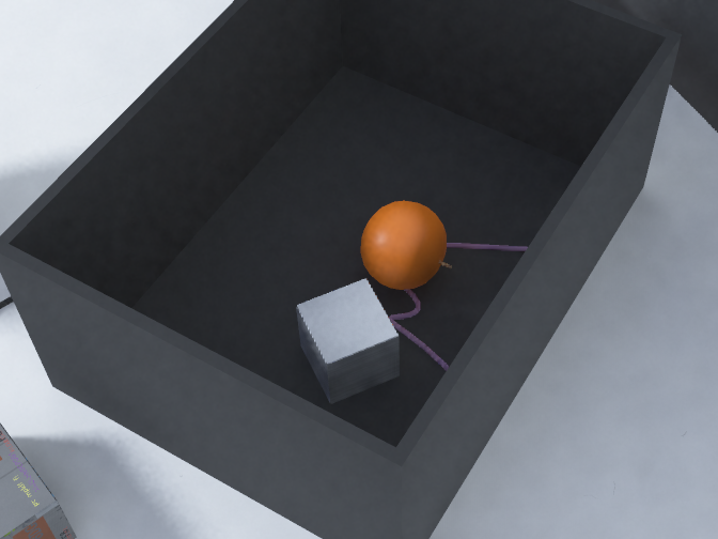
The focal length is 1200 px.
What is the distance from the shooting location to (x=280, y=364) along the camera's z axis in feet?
2.948

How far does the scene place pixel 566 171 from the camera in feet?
3.288

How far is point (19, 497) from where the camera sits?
2.559 ft

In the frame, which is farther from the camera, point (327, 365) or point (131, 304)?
point (131, 304)

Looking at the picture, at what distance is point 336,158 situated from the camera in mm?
1018

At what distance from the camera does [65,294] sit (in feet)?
2.449

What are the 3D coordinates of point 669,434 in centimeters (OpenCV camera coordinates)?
(22.4, 11.9, 85.6)

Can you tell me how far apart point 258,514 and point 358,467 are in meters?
0.162

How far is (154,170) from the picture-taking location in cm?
87.6

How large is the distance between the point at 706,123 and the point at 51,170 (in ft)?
1.852

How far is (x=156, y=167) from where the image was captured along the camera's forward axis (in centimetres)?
87.7

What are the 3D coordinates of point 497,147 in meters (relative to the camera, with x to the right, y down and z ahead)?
(0.118, -0.105, 1.021)

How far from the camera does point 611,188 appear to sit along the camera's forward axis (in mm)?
868

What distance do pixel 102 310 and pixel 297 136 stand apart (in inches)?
13.67

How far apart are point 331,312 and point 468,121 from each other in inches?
10.55

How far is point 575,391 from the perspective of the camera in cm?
88.0

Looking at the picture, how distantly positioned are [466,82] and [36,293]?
0.416 metres

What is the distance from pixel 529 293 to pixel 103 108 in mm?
474

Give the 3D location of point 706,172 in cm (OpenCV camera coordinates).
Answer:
(29.4, -8.2, 100.1)
